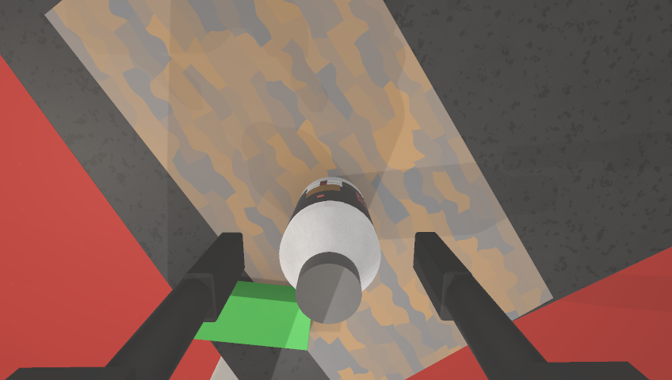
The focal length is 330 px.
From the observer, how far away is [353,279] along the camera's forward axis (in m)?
0.145

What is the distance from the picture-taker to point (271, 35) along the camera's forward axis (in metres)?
0.252

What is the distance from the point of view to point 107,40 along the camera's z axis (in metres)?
0.252

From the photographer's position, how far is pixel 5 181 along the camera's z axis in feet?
3.028

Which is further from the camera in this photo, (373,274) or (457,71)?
(457,71)

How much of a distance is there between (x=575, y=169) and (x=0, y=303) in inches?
58.21

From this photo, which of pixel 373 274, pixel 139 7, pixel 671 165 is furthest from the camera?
pixel 671 165

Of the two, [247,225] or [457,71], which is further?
[247,225]

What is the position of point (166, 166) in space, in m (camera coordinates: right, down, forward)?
(-0.141, -0.020, 0.273)

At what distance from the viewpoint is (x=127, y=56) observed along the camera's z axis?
255 mm

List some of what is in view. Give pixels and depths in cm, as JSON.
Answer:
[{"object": "bottle", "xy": [330, 250], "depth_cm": 16.0}, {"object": "block", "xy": [260, 318], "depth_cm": 27.5}]

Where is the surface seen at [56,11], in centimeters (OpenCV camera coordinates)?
(-21.2, -13.5, 24.8)

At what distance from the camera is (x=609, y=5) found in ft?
0.814

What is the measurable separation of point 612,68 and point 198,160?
0.341 meters

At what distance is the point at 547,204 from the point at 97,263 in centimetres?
115.2

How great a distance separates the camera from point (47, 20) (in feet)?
0.817

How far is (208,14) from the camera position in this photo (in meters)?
0.248

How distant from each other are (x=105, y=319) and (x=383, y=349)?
106.8cm
